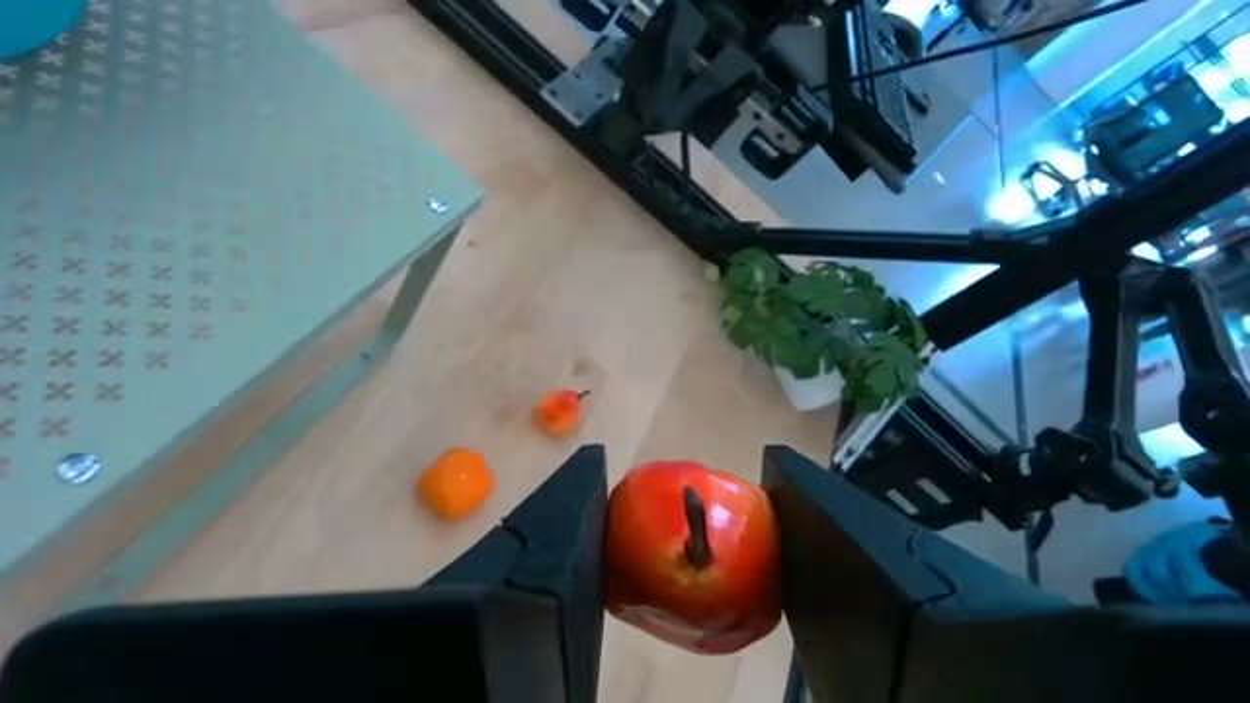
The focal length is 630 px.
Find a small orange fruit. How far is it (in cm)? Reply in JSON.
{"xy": [458, 479], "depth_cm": 37.3}
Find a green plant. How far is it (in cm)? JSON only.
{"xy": [813, 319], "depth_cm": 58.2}
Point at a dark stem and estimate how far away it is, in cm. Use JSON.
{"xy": [700, 559], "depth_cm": 8.5}
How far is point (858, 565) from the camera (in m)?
0.070
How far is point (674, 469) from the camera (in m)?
0.096
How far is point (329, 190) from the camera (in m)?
0.268
